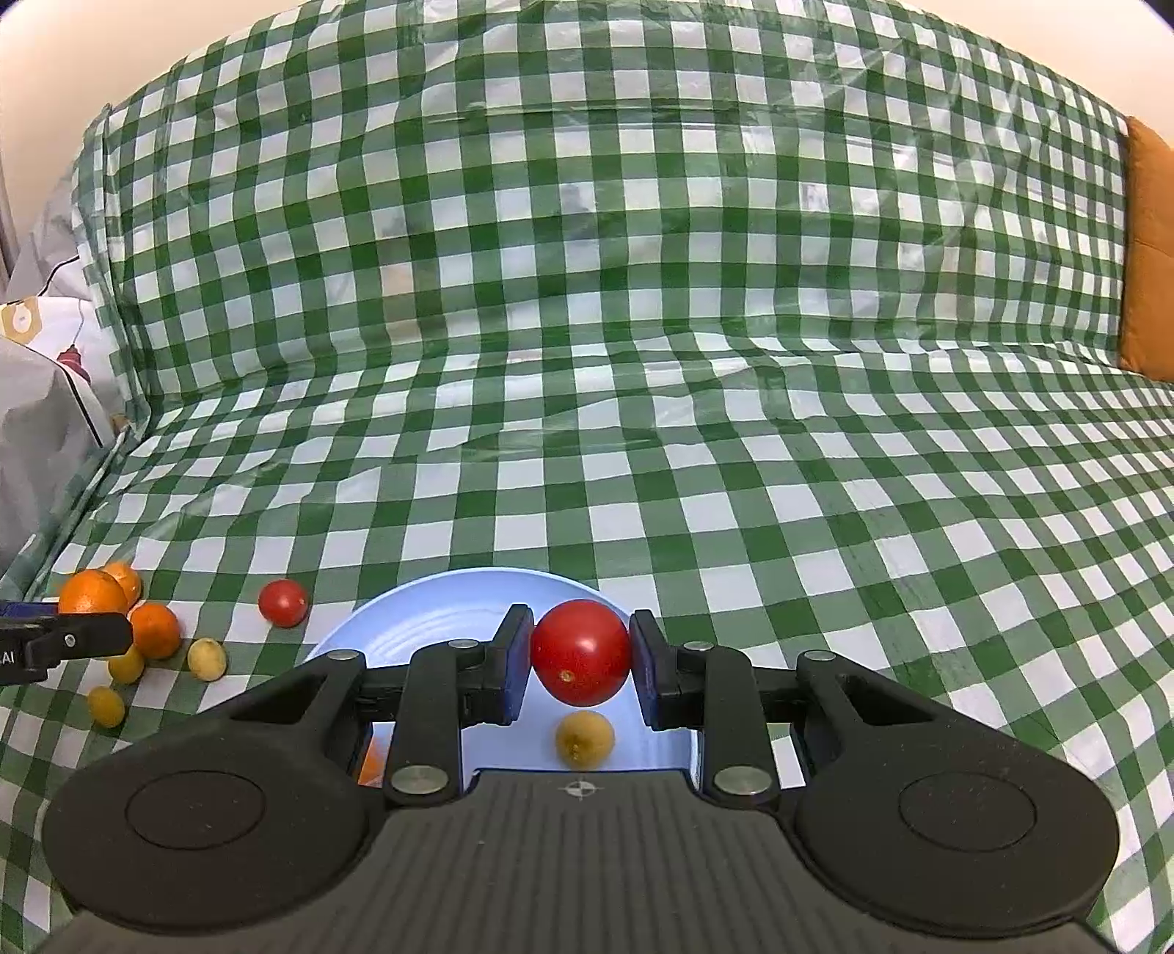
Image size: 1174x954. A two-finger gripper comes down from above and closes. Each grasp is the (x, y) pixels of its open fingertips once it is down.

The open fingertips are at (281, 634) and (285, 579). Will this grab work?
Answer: Yes

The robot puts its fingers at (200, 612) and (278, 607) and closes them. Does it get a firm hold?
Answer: No

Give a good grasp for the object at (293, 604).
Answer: [[277, 637], [288, 576]]

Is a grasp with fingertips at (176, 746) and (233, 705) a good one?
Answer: No

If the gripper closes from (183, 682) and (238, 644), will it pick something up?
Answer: Yes

